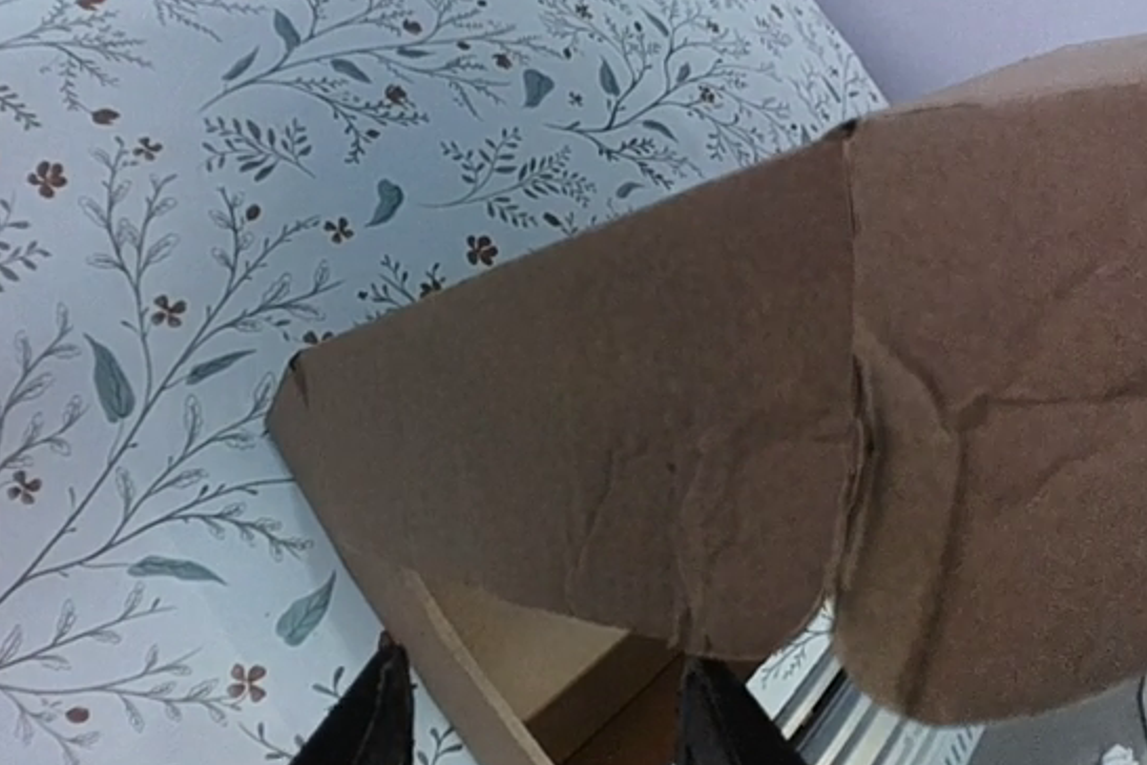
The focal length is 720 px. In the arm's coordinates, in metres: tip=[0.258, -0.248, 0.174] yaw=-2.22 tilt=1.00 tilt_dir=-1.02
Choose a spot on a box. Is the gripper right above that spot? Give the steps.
Box: pixel (895, 373)
Going straight down, the gripper lands at: (305, 648)
Offset right in the image ≈ -0.001 m
Offset up in the image ≈ 0.026 m
Image right, in the arm's axes = (cos(yaw), sin(yaw)) = (cos(-2.22), sin(-2.22)) = (-0.605, -0.797)
Image up, in the arm's axes = (-sin(yaw), cos(yaw)) = (0.797, -0.605)
Move = offset right · image right + offset up · image up = -0.001 · (-0.605, -0.797) + 0.026 · (0.797, -0.605) = (0.021, -0.015) m
Goal = tip + move = (0.258, -0.248) + (0.021, -0.015) = (0.279, -0.263) m
Distance to move = √(0.021² + (-0.015)²) = 0.026 m
Lined up (within 0.02 m)? 0.026 ≥ 0.02, so no
